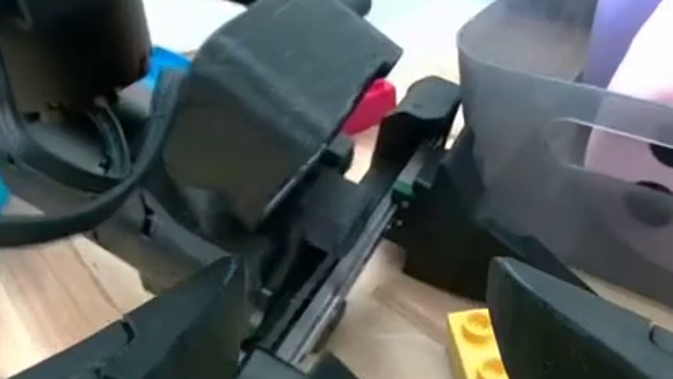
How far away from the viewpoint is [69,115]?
145mm

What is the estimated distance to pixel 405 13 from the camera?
37.8 centimetres

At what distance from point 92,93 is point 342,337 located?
11.7 centimetres

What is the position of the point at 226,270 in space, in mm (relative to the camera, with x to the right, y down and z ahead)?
(-20, 15, 97)

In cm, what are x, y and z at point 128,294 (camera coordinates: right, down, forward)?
(-8.8, 4.4, 22.1)

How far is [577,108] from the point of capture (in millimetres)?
157

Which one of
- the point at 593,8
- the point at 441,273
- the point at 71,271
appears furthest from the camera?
the point at 593,8

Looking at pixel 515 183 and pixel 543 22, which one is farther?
pixel 543 22

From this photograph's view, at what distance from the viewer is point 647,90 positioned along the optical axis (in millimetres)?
162

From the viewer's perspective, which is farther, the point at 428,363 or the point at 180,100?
the point at 428,363

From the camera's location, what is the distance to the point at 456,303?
20.1 cm

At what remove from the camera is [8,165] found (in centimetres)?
15.1

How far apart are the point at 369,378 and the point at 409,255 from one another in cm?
5.0

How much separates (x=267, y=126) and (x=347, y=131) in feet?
0.57

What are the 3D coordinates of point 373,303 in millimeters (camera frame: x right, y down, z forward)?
(14, 43, 204)

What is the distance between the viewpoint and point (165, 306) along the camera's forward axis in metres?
0.08

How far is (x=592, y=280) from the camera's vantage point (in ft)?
0.66

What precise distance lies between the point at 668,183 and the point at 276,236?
0.389 ft

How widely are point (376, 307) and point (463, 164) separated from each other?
0.06 metres

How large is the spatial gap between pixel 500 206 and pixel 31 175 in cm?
16.2

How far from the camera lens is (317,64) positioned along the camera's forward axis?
118 millimetres

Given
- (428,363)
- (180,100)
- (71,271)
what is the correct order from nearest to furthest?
(180,100), (428,363), (71,271)

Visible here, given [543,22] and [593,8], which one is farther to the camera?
[593,8]
